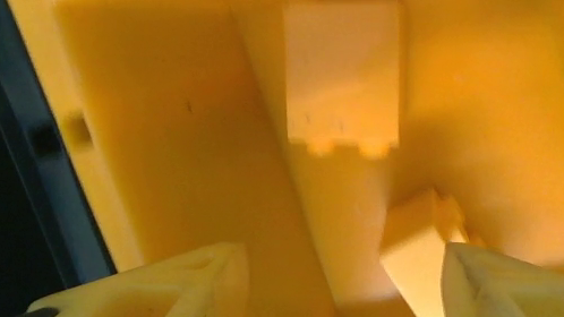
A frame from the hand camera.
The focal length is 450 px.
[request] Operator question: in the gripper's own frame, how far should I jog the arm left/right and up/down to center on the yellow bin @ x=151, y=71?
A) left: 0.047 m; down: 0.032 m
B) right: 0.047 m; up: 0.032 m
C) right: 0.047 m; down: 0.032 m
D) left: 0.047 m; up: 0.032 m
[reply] D
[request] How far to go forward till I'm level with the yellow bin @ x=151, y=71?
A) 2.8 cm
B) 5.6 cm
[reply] A
